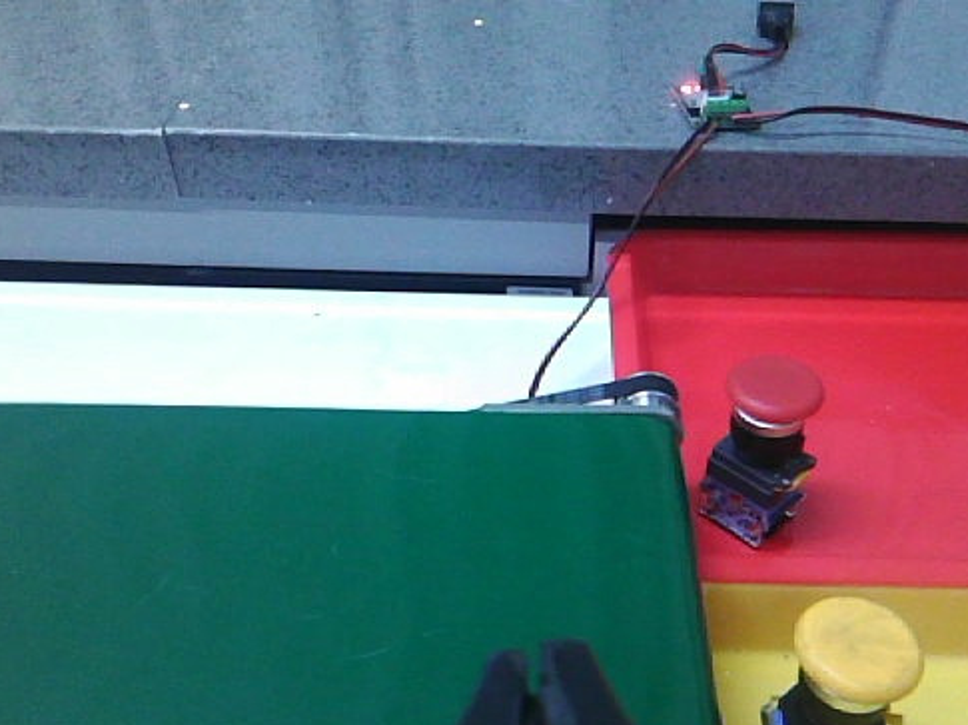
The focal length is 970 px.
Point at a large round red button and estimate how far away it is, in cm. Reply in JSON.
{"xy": [777, 390], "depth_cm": 38.1}
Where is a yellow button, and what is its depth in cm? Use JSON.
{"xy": [857, 650], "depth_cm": 29.3}
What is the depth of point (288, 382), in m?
0.51
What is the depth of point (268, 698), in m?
0.29
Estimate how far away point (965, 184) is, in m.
0.50
